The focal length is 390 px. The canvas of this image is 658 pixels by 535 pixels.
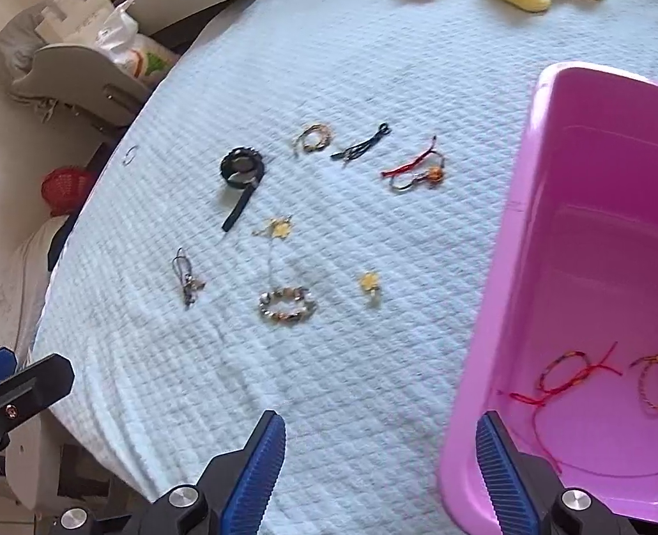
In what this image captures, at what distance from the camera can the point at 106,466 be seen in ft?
1.668

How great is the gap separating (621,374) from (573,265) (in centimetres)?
12.5

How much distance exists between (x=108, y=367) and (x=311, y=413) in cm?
39.2

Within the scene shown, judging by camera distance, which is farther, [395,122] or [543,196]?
[395,122]

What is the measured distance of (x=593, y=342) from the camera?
1.037 ft

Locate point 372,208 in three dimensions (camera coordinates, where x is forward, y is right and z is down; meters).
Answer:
(0.484, 0.052, -0.074)

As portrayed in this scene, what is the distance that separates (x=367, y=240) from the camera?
0.466 meters

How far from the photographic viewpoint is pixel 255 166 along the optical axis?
594 millimetres

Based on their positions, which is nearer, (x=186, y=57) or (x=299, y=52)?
(x=299, y=52)

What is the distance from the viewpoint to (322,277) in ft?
1.533

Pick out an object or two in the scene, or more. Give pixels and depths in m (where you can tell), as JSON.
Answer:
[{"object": "red cord bracelet", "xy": [564, 374]}, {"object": "pink plastic bin", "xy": [513, 279], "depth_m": 0.199}]

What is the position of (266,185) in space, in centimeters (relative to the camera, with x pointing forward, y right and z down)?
(58.1, -9.5, -12.5)

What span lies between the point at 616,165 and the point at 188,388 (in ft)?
1.868

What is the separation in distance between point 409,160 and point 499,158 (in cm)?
11.6

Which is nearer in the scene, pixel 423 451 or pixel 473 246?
pixel 423 451

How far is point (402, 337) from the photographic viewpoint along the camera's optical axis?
1.304 feet

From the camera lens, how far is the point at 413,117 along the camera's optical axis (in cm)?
52.9

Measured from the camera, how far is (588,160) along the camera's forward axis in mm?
319
